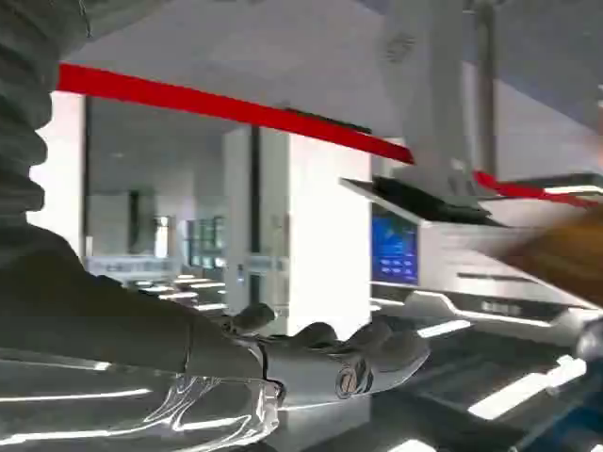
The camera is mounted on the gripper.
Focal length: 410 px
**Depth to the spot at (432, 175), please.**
111.5 cm

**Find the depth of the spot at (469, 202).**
114.5 cm

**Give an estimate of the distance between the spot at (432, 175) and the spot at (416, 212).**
18.9 cm

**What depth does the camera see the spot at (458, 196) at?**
111.8 cm

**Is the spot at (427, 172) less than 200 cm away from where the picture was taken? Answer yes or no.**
yes

